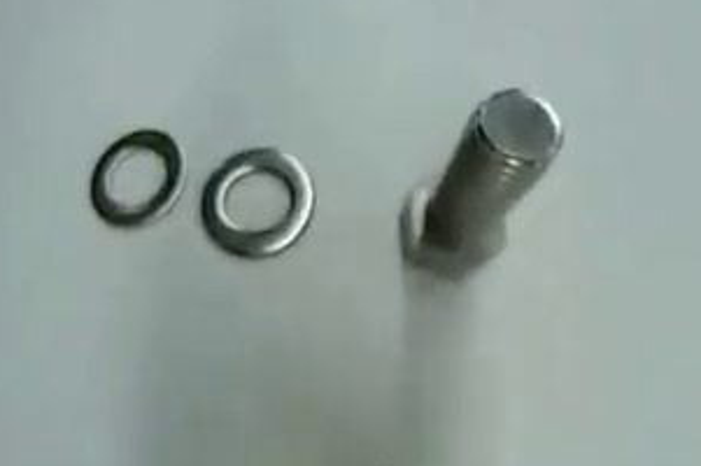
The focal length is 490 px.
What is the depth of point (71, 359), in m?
0.13
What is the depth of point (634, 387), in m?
0.14
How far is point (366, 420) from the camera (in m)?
0.14
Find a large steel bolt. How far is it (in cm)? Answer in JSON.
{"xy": [478, 180], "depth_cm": 9.8}
